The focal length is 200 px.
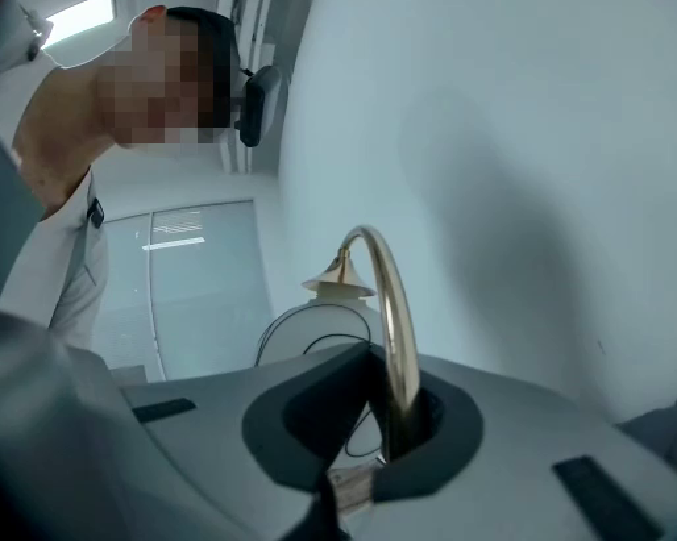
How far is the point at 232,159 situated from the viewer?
5.714 feet

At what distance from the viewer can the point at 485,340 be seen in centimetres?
27.6

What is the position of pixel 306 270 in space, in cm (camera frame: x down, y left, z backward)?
(0.1, 22.4, -138.9)

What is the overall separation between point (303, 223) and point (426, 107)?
41.05 inches

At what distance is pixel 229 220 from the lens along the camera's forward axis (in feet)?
5.862

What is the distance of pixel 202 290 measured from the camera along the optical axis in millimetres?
1577

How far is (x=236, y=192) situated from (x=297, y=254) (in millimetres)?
986

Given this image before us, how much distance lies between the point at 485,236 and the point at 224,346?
188.2 centimetres

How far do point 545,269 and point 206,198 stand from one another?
91.55 inches

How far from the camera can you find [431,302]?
0.393m

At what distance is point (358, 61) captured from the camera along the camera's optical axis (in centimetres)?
39.4

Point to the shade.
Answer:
(311, 334)

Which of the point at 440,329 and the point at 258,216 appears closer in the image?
the point at 440,329

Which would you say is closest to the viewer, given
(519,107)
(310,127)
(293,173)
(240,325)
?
(519,107)

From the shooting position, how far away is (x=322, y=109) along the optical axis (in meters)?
0.685

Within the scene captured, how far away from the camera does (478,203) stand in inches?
9.61

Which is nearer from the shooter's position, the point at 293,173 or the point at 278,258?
the point at 293,173

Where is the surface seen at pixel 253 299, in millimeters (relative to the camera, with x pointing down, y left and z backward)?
(253, 726, -1683)
